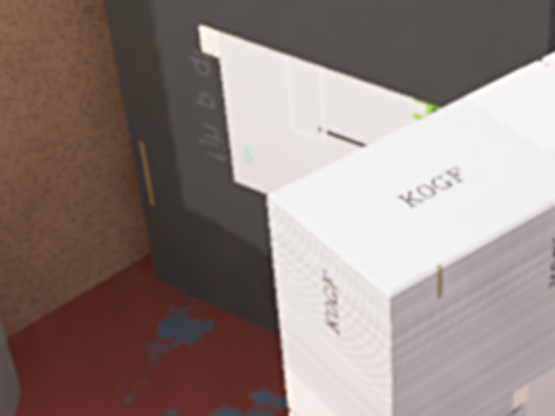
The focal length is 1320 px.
1. So how far away from us is the box at x=483, y=381 in this picture? No need to be exact.
approximately 283 mm
2. Which of pixel x=359, y=116 or pixel x=108, y=253 is the shorter distance from the camera?
pixel x=359, y=116
3. Along the viewing direction, how far away is pixel x=257, y=336? No need to be exact.
approximately 518 mm
4. Pixel x=228, y=52 — depth? No need to be exact.
approximately 441 mm
5. Depth check: which is nearer the camera, pixel x=495, y=85 or pixel x=11, y=58?
pixel x=495, y=85
6. Estimate the distance from the camera to pixel x=150, y=166. No need to be exact.
approximately 504 mm
